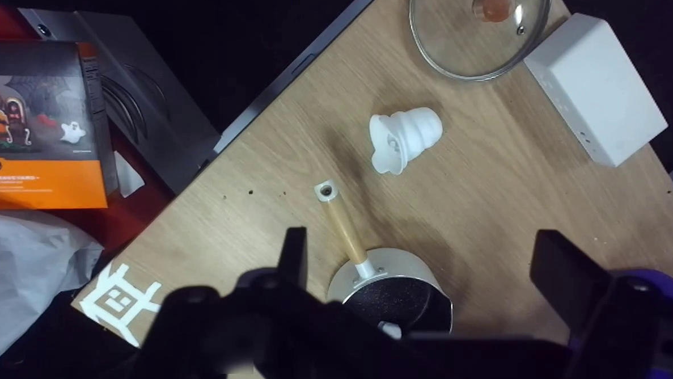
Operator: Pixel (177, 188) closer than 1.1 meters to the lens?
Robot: yes
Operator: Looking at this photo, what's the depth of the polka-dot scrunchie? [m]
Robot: No polka-dot scrunchie in view, so I can't say.
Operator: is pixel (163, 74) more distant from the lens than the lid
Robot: yes
